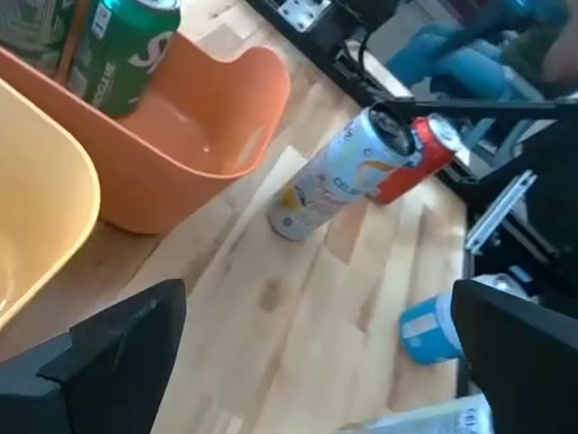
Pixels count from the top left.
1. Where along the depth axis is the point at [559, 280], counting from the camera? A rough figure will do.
76cm
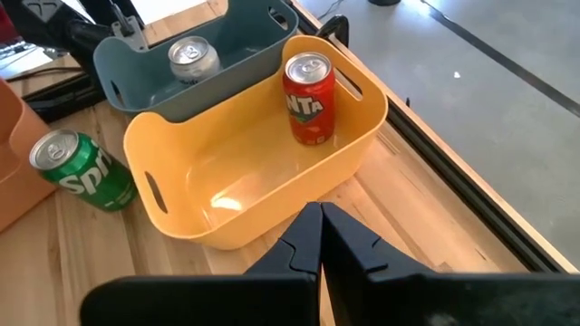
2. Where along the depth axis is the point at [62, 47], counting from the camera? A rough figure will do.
43cm
